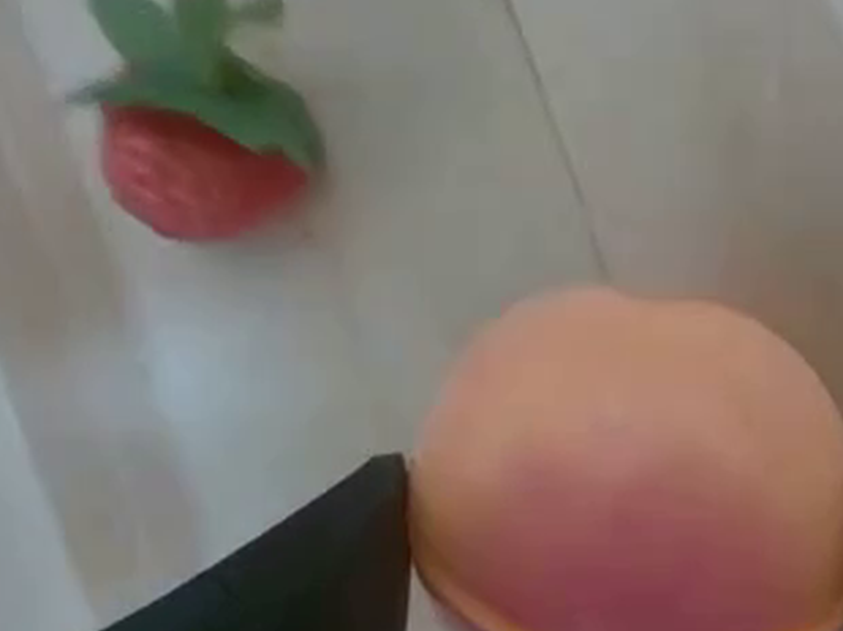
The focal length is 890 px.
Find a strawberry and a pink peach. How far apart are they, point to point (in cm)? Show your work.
Strawberry: pixel (197, 134), depth ≈ 12.8 cm
Pink peach: pixel (632, 507), depth ≈ 8.6 cm
Gap across the image ≈ 7.5 cm
Depth gap = 12.8 - 8.6 = 4.2 cm
Straight-line distance = sqrt(gap across the image^2 + depth gap^2) = sqrt(7.5^2 + 4.2^2) = 8.6 cm
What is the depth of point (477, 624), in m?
0.091
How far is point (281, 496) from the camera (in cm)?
16.7
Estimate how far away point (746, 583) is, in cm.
8.6
